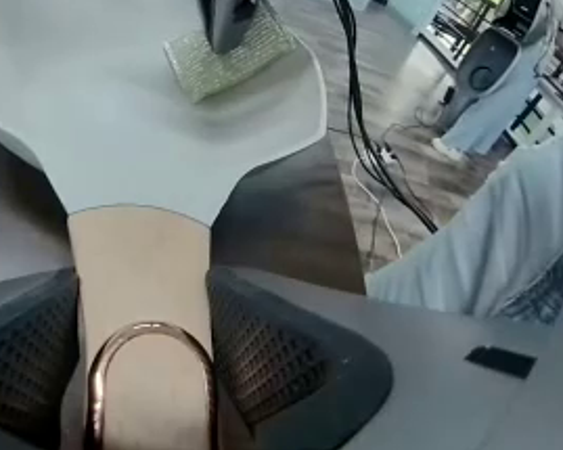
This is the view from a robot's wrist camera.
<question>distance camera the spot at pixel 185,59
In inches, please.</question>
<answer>10.3 in</answer>
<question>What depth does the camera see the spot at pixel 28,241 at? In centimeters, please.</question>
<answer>15.9 cm</answer>
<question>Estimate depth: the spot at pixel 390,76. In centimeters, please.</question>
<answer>264.0 cm</answer>
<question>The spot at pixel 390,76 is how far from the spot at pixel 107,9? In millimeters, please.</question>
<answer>2823 mm</answer>
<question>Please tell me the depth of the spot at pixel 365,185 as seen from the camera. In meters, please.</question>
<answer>1.613 m</answer>
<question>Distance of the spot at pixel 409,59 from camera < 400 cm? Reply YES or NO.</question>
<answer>YES</answer>
